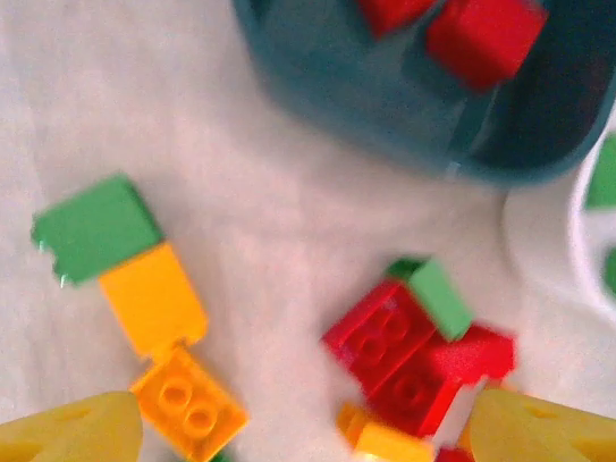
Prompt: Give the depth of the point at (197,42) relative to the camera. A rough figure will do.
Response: It's roughly 22 cm from the lens.

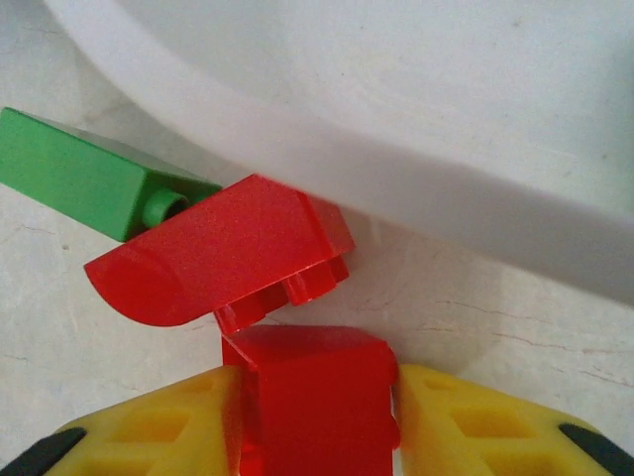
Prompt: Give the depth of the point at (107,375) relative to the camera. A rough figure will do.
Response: It's roughly 11 cm from the lens.

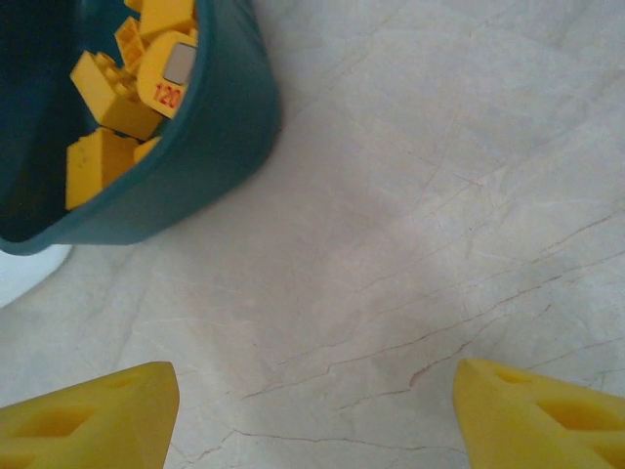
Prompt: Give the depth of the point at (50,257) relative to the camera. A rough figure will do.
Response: It's roughly 24 cm from the lens.

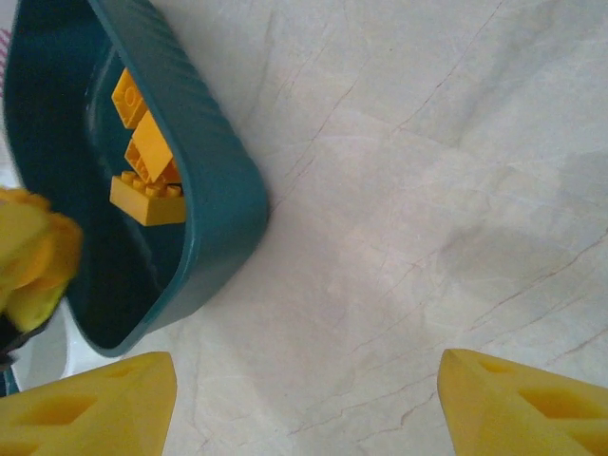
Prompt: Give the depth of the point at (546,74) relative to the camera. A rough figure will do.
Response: It's roughly 13 cm from the lens.

